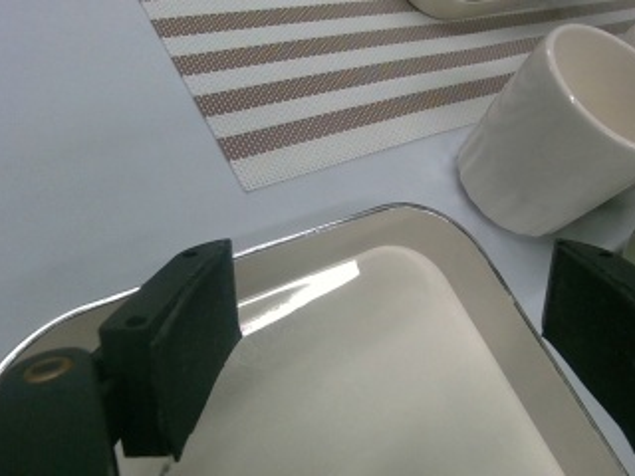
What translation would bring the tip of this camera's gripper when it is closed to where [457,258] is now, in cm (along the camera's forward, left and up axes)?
(4.5, -3.4, 0.0)

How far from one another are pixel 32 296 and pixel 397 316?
11.6 centimetres

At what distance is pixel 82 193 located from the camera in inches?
5.87

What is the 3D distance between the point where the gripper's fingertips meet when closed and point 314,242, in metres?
0.036

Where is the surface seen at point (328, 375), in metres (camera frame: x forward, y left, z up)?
(0.141, -0.004, -0.045)

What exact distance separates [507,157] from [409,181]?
0.138 feet

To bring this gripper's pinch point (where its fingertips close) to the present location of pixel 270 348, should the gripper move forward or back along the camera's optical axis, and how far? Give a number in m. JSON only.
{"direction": "forward", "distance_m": 0.027}

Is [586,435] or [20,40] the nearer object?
[586,435]

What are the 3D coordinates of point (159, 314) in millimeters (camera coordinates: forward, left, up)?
(70, 25, -12)

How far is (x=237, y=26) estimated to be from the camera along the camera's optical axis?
0.203 meters

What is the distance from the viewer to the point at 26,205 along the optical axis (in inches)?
5.63

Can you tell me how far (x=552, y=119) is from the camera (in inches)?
5.56

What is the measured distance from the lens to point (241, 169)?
0.554ft

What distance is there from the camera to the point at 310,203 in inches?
6.70

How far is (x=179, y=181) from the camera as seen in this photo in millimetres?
160

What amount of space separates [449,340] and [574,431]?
0.050 metres

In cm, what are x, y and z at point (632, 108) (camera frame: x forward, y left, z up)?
(16.4, -12.7, 5.3)

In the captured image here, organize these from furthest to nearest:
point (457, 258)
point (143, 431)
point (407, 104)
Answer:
point (407, 104)
point (457, 258)
point (143, 431)

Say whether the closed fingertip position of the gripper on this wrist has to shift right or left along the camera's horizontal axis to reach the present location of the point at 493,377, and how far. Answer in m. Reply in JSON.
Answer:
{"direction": "right", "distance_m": 0.046}

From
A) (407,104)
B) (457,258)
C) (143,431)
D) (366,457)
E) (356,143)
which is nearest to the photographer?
(143,431)

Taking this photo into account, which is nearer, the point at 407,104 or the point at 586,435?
the point at 586,435

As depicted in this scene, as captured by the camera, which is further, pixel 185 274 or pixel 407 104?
pixel 407 104

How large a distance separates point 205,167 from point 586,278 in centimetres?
13.1

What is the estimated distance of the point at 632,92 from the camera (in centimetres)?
16.3

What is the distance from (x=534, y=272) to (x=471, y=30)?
16.0cm

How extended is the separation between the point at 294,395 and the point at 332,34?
175 millimetres

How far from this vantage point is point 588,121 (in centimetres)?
13.2
